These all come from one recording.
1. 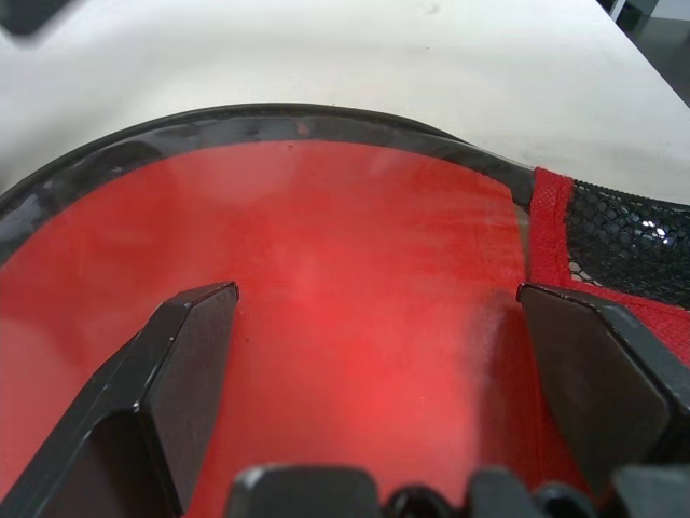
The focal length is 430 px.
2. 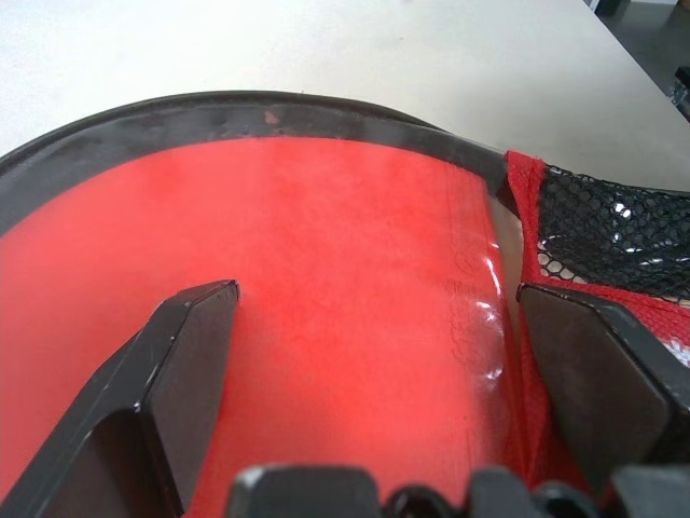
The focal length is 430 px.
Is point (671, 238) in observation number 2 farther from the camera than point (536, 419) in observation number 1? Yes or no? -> yes
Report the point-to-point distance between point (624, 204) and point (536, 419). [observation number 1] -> around 74 millimeters
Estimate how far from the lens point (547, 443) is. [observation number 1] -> around 86 millimeters
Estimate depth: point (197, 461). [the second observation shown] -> around 72 millimeters
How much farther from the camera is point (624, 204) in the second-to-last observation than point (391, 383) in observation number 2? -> 27 millimeters
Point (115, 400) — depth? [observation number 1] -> around 57 millimeters
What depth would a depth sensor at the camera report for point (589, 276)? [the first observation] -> around 113 millimeters
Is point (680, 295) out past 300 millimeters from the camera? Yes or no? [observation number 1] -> no
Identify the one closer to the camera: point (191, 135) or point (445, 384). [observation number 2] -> point (445, 384)
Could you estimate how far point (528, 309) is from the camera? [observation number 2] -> around 95 millimeters
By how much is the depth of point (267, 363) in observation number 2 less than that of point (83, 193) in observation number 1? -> 30 millimeters
